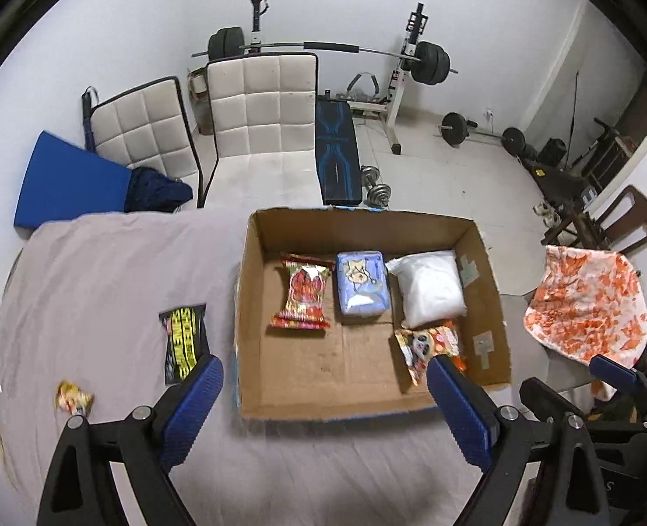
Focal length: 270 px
Input: I need to know which is nearer the camera, the box at 252,394 or the black snack bag at 184,342.
Output: the box
Input: Which sits further from the lens, the point at 174,217 or the point at 346,110?
Output: the point at 346,110
Input: The point at 402,335 is it farther from camera than the point at 270,71?
Output: no
Input: Need depth of the point at 298,46 from the camera.
Output: 125.7 cm
Input: Find the distance between the point at 489,311 and the camera.
Output: 32.5 cm
